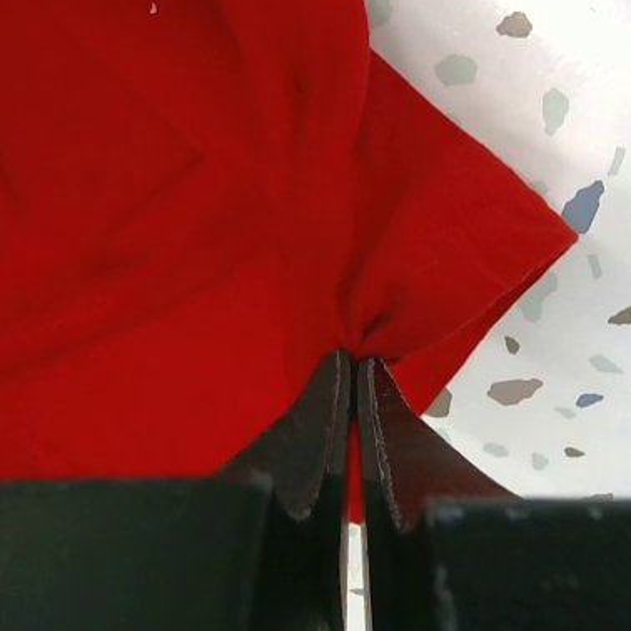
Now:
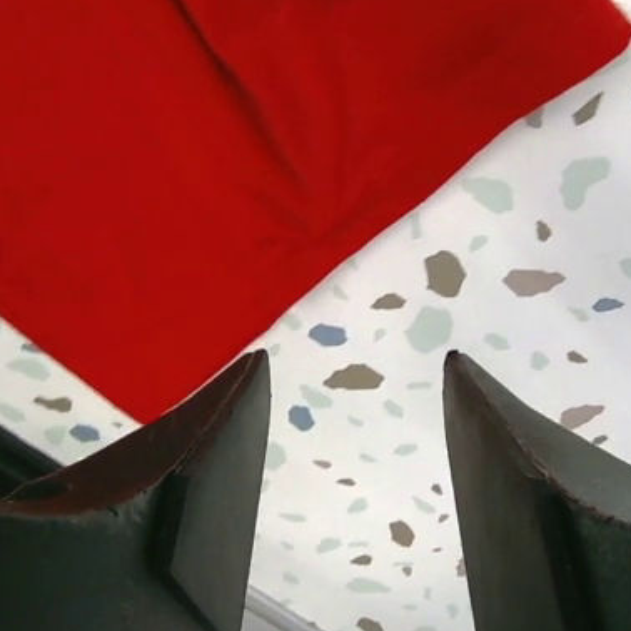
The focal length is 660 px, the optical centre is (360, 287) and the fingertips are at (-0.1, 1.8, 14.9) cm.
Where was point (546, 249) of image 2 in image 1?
[519, 360]
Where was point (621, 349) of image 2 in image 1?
[614, 438]
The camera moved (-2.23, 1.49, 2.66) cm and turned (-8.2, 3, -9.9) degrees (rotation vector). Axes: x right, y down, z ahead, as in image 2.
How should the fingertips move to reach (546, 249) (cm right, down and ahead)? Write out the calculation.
Match in image 1: (519, 360)
Lens distortion: small
Without the rotation = (519, 360) rotated by (8.2, -3, 9.9) degrees = (475, 288)
Parallax in x = 475 - 546 = -71 px
Pixels from centre = 475 - 360 = 115 px
Depth = (focal length × move right - pixels from centre × move ahead) / parallax = (660 × (-2.23) - 115 × 2.66) / (-71) = (-1471.8 - 305.9) / (-71) = -1777.7 / (-71) = 25.0 cm
Right of the camera = (x - centre x) × depth / focal length = (546 - 360) × 25.0 / 660 = 7.0 cm
Down from the camera = (y - centre y) × depth / focal length = (249 - 287) × 25.0 / 660 = -1.4 cm
Offset = (right, down, depth) - fingertips = (7.0, -1.4, 25.0) - (-0.1, 1.8, 14.9) = (7.1, -3.2, 10.1) cm
Would the fingertips close on that exact spot? no
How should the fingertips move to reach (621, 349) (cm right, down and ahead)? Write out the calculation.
Match in image 1: (614, 438)
Lens distortion: small
Without the rotation = (614, 438) rotated by (8.2, -3, 9.9) degrees = (549, 376)
Parallax in x = 549 - 621 = -72 px
Pixels from centre = 549 - 360 = 189 px
Depth = (focal length × move right - pixels from centre × move ahead) / parallax = (660 × (-2.23) - 189 × 2.66) / (-72) = (-1471.8 - 502.74) / (-72) = -1974.54 / (-72) = 27.4 cm
Right of the camera = (x - centre x) × depth / focal length = (621 - 360) × 27.4 / 660 = 10.8 cm
Down from the camera = (y - centre y) × depth / focal length = (349 - 287) × 27.4 / 660 = 2.6 cm
Offset = (right, down, depth) - fingertips = (10.8, 2.6, 27.4) - (-0.1, 1.8, 14.9) = (10.9, 0.8, 12.5) cm
Would the fingertips close on that exact spot? no
